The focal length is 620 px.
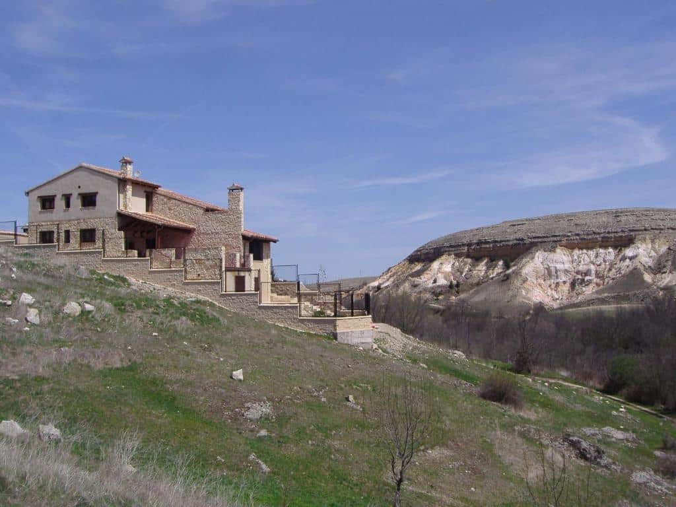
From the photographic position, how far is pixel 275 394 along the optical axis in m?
15.8

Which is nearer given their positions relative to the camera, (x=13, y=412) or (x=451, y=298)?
(x=13, y=412)

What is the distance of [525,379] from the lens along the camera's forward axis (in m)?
29.6

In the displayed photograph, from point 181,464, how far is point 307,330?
48.6 ft

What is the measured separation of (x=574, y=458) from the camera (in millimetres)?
18656

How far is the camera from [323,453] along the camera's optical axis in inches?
529

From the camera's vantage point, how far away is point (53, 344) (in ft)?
48.8

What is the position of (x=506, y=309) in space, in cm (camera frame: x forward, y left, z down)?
(6025, -1632, 542)

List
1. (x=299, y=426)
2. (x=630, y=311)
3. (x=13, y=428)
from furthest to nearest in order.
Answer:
(x=630, y=311), (x=299, y=426), (x=13, y=428)

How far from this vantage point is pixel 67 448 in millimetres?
9227

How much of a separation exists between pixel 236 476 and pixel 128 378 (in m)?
4.52

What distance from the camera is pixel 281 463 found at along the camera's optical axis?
1222cm

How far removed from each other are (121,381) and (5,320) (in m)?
4.09

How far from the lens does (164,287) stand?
2550 centimetres

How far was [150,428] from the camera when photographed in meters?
11.9

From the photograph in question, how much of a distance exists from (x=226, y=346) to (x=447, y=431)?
701 cm

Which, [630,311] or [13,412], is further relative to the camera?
[630,311]

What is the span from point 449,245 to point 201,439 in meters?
69.9

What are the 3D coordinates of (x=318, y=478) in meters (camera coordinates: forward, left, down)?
(12.10, 0.38, 4.40)

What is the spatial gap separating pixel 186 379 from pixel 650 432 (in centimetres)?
1904

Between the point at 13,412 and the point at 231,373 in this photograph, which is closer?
the point at 13,412

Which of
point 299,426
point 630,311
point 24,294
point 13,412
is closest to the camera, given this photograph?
point 13,412

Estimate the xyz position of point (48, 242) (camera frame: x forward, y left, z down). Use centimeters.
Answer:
(2892, 1350, -51)
